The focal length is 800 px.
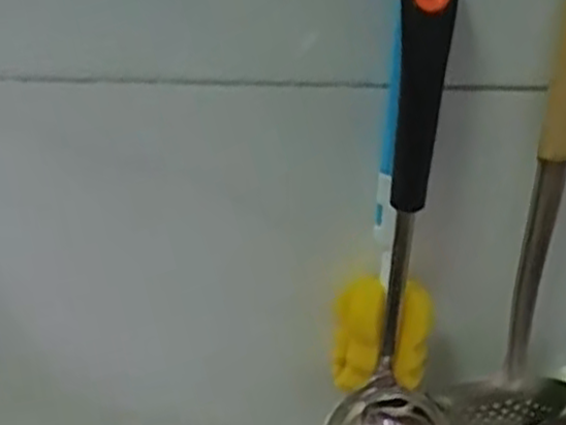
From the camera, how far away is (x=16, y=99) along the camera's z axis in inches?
17.51

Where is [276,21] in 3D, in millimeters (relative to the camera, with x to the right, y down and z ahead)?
(-3, -95, 403)

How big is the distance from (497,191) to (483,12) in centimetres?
12.0

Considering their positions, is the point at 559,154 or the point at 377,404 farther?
the point at 377,404

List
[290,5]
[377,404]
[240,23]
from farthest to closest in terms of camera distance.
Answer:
[377,404]
[290,5]
[240,23]

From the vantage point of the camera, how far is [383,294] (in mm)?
468

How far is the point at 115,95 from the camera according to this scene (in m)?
0.442

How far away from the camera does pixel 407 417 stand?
1.611 ft

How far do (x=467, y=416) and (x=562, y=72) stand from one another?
0.224 m

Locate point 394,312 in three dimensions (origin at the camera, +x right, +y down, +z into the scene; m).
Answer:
(0.067, 0.060, 0.478)

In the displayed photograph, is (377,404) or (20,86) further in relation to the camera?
(377,404)

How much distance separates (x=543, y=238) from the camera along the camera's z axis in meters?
0.457

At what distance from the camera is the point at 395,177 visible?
0.428 meters

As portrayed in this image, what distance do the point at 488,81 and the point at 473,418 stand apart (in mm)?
218

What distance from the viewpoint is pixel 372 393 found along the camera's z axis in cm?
49.6

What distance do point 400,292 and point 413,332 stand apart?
2.8 cm

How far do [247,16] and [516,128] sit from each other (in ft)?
0.615

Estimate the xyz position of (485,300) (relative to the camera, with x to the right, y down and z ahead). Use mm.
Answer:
(137, 59, 536)

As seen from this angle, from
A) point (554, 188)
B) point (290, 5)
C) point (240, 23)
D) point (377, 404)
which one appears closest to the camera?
point (240, 23)

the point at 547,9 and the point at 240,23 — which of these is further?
the point at 547,9

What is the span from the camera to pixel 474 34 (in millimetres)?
404

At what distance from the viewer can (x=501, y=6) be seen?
41.0 centimetres

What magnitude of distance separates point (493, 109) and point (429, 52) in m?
0.070
